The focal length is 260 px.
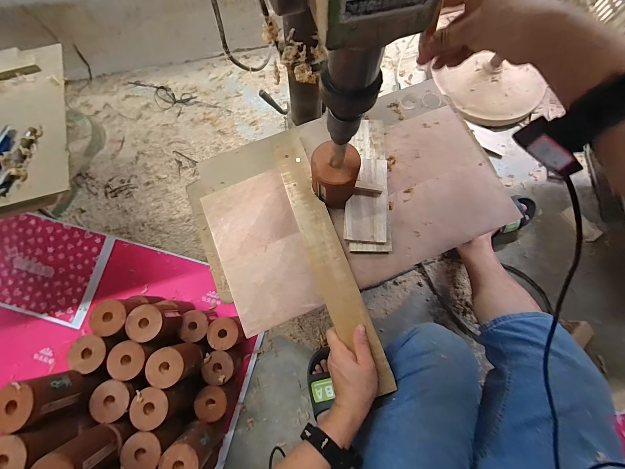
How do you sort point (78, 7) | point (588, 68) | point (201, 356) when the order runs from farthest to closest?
point (78, 7)
point (201, 356)
point (588, 68)

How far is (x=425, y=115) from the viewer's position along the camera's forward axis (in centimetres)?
55.6

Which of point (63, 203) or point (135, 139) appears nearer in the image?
point (63, 203)

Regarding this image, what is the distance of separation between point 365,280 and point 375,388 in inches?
6.55

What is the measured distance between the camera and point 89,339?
22.97 inches

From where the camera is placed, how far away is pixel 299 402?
71.4 cm

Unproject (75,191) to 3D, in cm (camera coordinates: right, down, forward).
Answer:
(-75.5, -13.8, 83.9)

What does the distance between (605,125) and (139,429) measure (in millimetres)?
831

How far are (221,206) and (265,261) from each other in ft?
0.463

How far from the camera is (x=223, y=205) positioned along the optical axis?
1.664 feet

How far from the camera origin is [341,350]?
418 millimetres

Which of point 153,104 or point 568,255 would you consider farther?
point 153,104

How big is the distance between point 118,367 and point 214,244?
358 millimetres

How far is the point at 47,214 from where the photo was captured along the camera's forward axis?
797mm

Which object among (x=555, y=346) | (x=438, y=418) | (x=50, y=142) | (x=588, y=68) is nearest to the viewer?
(x=588, y=68)

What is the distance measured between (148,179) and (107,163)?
16.8 cm

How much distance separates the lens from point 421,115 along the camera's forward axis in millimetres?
556

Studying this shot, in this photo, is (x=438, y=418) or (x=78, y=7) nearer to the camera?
(x=438, y=418)

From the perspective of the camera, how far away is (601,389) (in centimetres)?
42.4

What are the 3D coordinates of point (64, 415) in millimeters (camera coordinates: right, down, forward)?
(-472, 344, 502)

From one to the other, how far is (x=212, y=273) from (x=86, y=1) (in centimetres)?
92.3

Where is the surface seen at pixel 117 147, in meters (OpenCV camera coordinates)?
(-0.673, -0.299, 0.908)

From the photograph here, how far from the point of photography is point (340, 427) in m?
0.355
